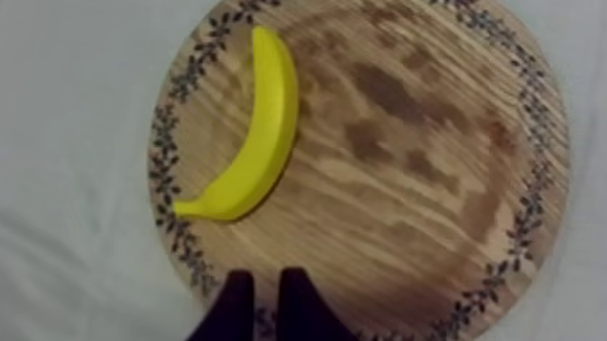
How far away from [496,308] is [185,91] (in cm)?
32.3

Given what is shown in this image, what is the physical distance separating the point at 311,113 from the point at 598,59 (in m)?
0.24

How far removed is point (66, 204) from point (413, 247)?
0.34m

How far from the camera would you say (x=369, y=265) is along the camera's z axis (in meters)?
0.40

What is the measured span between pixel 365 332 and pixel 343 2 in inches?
10.69

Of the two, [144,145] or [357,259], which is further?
[144,145]

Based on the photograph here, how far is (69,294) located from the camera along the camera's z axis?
484mm

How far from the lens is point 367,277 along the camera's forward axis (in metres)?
0.40

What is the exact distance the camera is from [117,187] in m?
0.47

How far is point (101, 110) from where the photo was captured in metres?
0.48

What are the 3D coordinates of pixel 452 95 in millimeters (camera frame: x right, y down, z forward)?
(118, -57, 394)

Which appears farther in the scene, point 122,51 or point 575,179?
point 122,51

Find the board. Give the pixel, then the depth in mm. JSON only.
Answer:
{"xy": [421, 159], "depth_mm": 398}

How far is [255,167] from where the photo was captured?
16.30 inches

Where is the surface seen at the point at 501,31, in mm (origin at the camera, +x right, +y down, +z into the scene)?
(160, -108, 383)

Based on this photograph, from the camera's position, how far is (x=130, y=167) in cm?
47.2

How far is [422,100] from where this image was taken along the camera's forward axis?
401 mm
